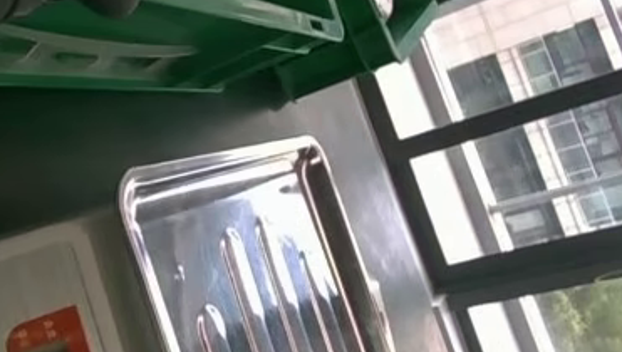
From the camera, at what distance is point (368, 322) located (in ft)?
1.562

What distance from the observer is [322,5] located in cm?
53.5

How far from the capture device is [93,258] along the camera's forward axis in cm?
27.6

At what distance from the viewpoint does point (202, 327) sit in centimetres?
31.4

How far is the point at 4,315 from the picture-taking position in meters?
0.254

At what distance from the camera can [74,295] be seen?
0.269 metres

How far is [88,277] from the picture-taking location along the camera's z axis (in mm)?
273
